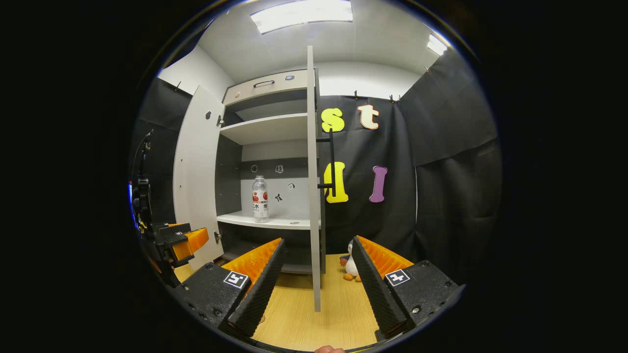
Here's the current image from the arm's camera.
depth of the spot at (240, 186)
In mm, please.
850 millimetres
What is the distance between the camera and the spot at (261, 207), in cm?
58.4 centimetres
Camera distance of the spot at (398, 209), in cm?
108.5 centimetres
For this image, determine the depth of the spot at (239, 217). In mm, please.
654 millimetres
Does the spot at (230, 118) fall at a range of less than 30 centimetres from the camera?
No
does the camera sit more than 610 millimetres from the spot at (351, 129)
Yes
